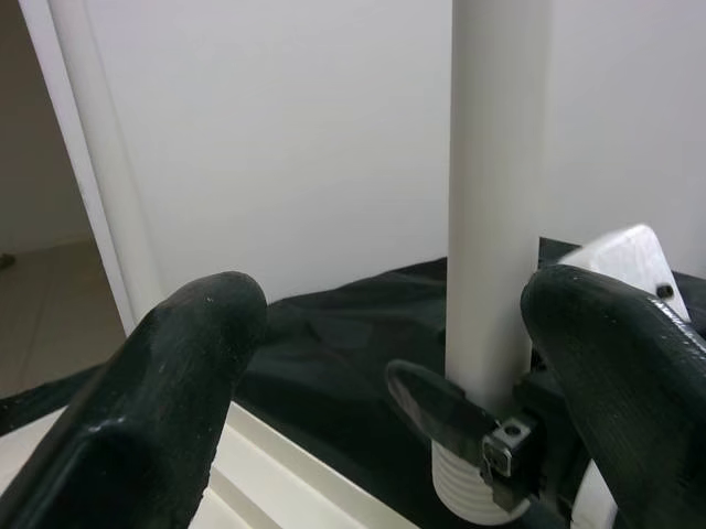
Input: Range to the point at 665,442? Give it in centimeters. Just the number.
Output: 6.2
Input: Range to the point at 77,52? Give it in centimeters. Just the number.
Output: 42.6
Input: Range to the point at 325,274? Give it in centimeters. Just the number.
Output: 62.6
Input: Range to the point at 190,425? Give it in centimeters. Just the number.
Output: 6.4
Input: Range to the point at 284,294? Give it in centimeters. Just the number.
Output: 59.8
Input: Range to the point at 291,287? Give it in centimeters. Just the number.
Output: 60.1
